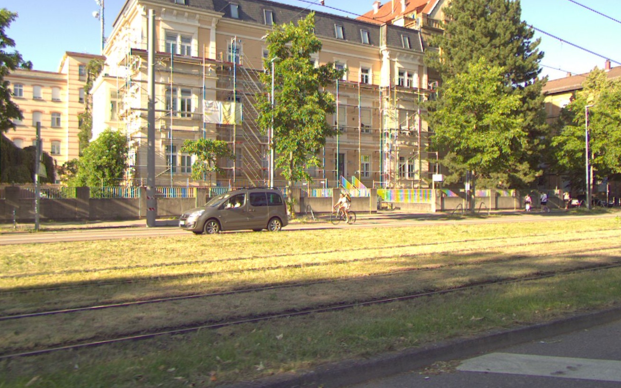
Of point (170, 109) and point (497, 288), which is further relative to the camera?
point (170, 109)

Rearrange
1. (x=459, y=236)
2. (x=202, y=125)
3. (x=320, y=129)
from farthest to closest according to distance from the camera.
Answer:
(x=202, y=125) → (x=320, y=129) → (x=459, y=236)

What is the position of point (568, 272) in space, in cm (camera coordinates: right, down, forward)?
(464, 136, 909)

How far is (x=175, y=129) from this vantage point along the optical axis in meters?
34.8

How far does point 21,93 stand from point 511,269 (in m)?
73.7

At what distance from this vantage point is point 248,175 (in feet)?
130

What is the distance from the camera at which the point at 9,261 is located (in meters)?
9.43

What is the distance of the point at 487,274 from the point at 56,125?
72.9 meters

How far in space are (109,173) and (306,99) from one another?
53.3 ft

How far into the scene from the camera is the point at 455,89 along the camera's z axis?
34345mm

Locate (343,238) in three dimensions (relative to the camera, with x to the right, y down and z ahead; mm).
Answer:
(998, 1350, 14840)

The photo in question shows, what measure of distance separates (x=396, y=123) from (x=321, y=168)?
32.2 feet

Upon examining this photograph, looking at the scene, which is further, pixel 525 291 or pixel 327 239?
pixel 327 239

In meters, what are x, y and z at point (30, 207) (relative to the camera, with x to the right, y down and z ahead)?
(-14.51, 0.70, 22.78)

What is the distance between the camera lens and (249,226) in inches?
726

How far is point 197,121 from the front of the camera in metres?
36.2

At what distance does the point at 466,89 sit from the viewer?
3370cm

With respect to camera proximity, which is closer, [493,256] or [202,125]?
[493,256]

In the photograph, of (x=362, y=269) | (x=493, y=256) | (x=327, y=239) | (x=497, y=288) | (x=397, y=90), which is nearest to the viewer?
(x=497, y=288)

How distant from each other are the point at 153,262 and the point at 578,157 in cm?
4409

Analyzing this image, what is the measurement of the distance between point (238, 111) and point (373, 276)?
1201 inches

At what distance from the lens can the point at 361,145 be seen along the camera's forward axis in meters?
46.8

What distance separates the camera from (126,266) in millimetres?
8722
